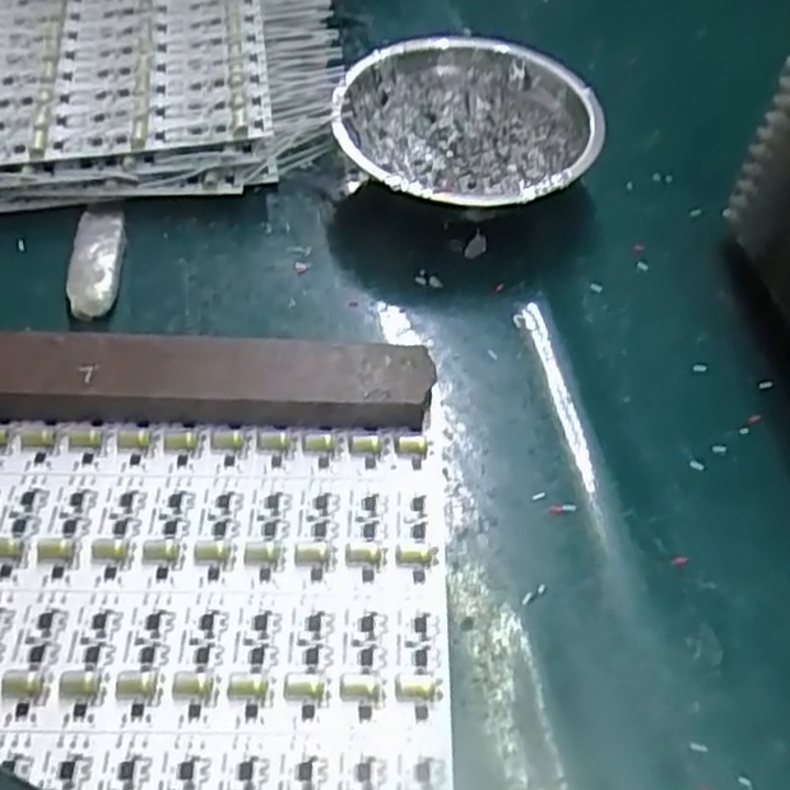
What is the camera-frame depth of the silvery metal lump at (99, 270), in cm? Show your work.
Opposite edges: (104, 205), (86, 321)
Actual span across the line of sight ≈ 5.3 cm
Span in pixels = √((104 - 86)² + (321 - 205)²) = 117 px
Focal length ≈ 820 px
Depth = focal length · actual span / span in pixels = 820 · 5.3 / 117 = 37.1 cm
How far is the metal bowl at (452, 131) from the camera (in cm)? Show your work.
Opposite edges: (332, 113), (605, 129)
Actual span across the line of sight ≈ 13.6 cm
Span in pixels = √((605 - 332)² + (129 - 113)²) = 273 px
Depth = focal length · actual span / span in pixels = 820 · 13.6 / 273 = 40.8 cm
